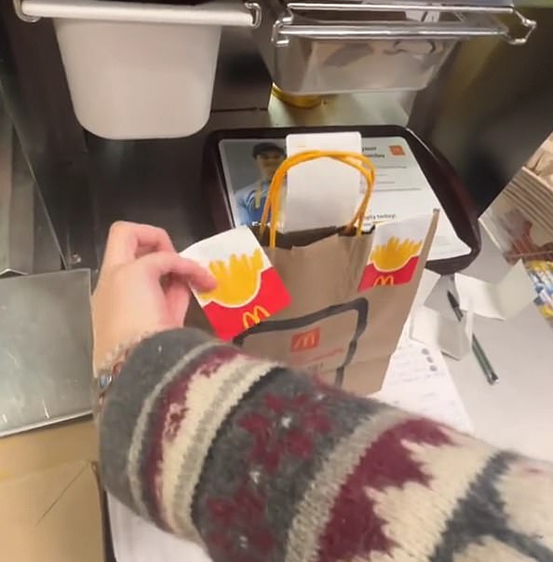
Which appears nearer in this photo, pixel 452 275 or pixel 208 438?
pixel 208 438

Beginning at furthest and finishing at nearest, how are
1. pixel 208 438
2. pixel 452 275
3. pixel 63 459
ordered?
pixel 452 275 > pixel 63 459 > pixel 208 438

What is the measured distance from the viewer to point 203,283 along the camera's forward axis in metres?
0.45

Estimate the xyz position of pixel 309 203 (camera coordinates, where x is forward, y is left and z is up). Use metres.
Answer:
(0.50, -0.03, 0.06)

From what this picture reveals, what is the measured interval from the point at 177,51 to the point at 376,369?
1.09 ft

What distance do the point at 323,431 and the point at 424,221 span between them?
27 cm

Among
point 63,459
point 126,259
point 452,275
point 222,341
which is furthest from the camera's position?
point 452,275

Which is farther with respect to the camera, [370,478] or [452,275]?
[452,275]

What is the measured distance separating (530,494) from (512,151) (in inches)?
22.8

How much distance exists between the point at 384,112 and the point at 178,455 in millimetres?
702

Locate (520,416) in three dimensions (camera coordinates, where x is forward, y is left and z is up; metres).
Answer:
(0.64, -0.25, -0.14)

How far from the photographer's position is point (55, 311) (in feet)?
1.95

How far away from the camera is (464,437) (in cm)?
27

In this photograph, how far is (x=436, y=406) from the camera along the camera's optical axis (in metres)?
0.63

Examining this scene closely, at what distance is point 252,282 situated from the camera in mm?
466

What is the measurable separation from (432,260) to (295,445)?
0.46m

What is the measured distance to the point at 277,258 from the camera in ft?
1.55

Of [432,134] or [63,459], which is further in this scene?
[432,134]

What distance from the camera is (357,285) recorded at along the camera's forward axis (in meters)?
0.50

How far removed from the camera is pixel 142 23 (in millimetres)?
444

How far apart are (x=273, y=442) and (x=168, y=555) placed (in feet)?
0.91

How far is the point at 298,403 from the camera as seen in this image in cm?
28

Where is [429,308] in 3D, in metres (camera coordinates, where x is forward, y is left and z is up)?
(0.69, -0.17, -0.03)
